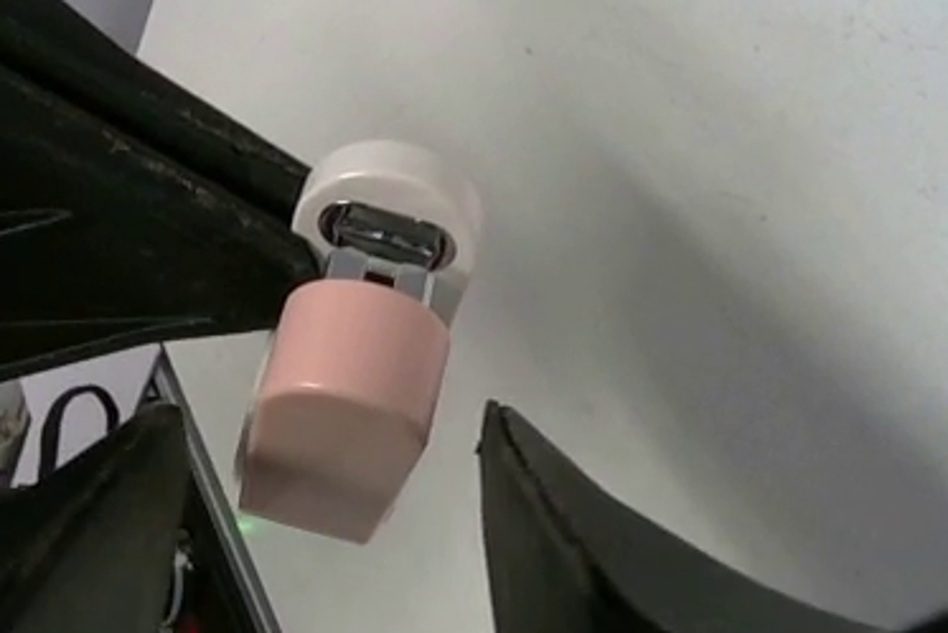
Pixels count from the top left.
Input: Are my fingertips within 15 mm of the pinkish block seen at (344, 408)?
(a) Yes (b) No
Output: (b) No
